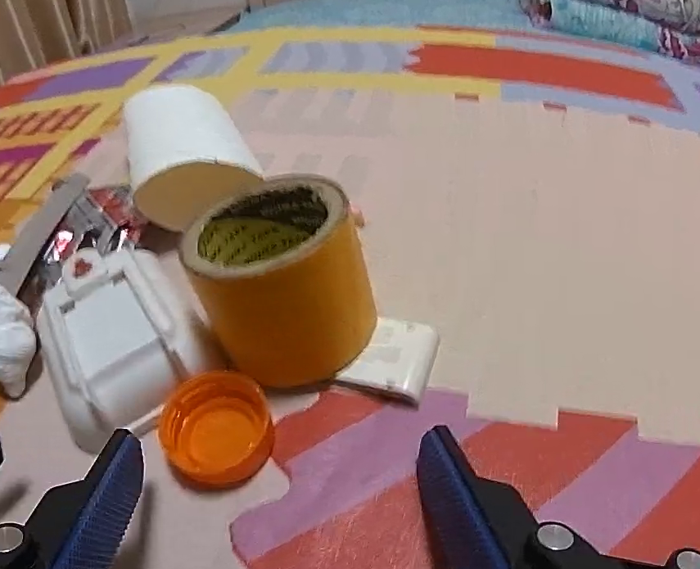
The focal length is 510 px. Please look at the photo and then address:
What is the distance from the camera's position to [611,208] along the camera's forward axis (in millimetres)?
189

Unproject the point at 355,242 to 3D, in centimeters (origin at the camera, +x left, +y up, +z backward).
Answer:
(-0.2, 1.1, -12.8)

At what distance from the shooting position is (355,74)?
29.7cm

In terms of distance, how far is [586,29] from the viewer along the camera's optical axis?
3.810ft

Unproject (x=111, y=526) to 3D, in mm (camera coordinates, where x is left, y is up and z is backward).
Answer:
(46, -47, -82)

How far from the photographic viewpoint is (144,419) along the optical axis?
0.433 ft

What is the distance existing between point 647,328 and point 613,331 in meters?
0.014

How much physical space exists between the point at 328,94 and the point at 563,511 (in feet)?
0.805

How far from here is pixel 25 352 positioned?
143 millimetres

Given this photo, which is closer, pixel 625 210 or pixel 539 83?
pixel 625 210

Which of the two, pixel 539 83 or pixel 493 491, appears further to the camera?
pixel 539 83

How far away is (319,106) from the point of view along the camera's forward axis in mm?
268

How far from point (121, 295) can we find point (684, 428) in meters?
0.177

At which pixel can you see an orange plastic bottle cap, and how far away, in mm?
(217, 428), 132 mm

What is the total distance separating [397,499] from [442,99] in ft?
0.711

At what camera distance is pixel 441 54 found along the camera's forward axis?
0.311 meters

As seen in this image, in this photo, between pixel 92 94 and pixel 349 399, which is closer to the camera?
pixel 349 399

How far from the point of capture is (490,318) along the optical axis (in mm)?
155
